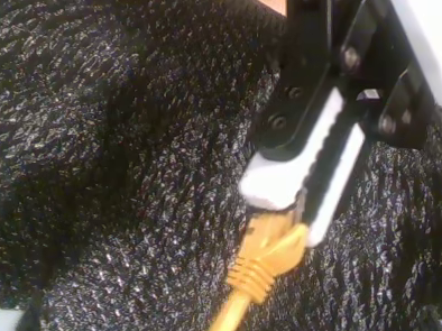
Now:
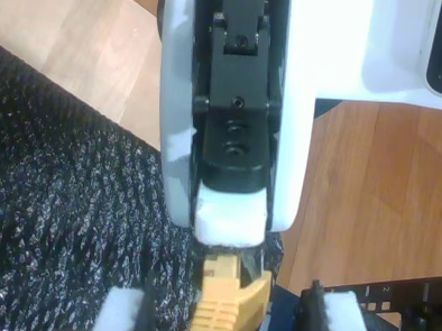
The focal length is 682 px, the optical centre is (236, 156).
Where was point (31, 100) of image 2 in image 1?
[228, 12]
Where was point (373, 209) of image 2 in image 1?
out of view
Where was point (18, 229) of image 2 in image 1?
[222, 136]
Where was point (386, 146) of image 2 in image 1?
out of view
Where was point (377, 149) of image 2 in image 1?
out of view
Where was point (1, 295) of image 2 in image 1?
[209, 197]
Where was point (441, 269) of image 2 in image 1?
out of view
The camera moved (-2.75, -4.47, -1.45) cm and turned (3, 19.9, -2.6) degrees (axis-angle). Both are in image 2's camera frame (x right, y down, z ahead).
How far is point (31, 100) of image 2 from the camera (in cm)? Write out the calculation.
Match in image 1: (228, 12)
Lens distortion: small
Corrected for the turn = (228, 12) rotated by (-3, -19.9, 2.6) degrees = (-12, 35)
Disparity in y = 35 − 100 = -65 px
Pixels from centre = 35 − 156 = -121 px
Depth = (focal length × move down − pixels from centre × move ahead) ÷ disparity = (682 × (-4.47) − (-121) × (-1.45)) ÷ (-65) = (-3048.54 − 175.45) ÷ (-65) = -3223.99 ÷ (-65) = 49.6 cm
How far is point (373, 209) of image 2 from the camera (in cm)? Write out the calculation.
Match in image 1: out of view, so can't triangulate
Estimated depth ≈ 231.0 cm
